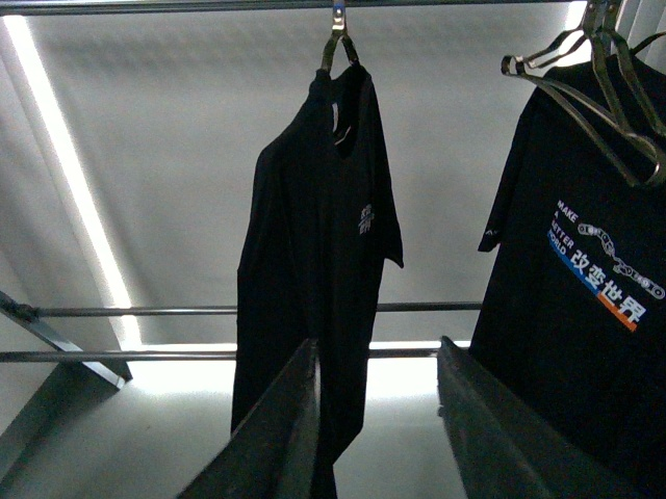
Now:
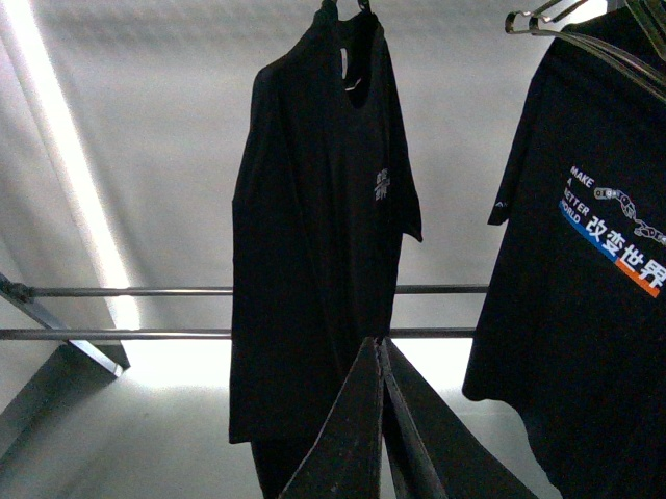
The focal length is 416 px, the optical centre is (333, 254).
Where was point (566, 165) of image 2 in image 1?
[553, 199]
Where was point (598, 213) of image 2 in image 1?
[582, 247]
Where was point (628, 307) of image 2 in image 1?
[610, 338]
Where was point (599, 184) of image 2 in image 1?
[583, 220]
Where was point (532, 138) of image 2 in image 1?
[520, 172]
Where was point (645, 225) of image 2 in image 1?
[623, 263]
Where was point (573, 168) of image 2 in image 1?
[560, 203]
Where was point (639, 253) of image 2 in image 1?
[618, 288]
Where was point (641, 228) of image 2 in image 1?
[619, 266]
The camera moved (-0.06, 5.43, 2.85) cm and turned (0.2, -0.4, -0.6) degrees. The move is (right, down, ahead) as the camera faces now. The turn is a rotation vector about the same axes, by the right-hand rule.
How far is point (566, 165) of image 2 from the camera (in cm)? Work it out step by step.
Match in image 1: (553, 199)
Lens distortion: small
Without the rotation = (553, 199) rotated by (-0.2, 0.4, 0.6) degrees = (557, 203)
Parallax in y = 203 - 165 = 38 px
Pixels from centre = 203 - 254 = -51 px
Depth = (focal length × move down - pixels from centre × move ahead) / parallax = (416 × 5.43 - (-51) × 2.85) / 38 = (2258.88 - (-145.35)) / 38 = 2404.23 / 38 = 63.3 cm
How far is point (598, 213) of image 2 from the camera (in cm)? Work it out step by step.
Match in image 1: (582, 247)
Lens distortion: small
Without the rotation = (582, 247) rotated by (-0.2, 0.4, 0.6) degrees = (586, 251)
Parallax in y = 251 - 213 = 38 px
Pixels from centre = 251 - 254 = -3 px
Depth = (focal length × move down - pixels from centre × move ahead) / parallax = (416 × 5.43 - (-3) × 2.85) / 38 = (2258.88 - (-8.55)) / 38 = 2267.43 / 38 = 59.7 cm
